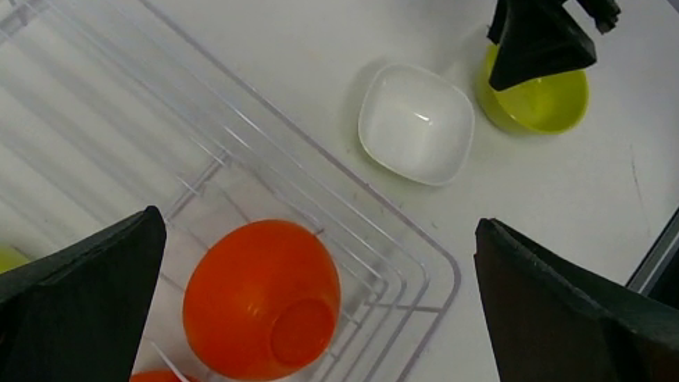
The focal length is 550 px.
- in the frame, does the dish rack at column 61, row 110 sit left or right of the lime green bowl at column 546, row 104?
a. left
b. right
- a
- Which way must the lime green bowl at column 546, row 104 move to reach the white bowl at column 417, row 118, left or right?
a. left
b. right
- a
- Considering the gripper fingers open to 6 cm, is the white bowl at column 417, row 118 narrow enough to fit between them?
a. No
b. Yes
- a
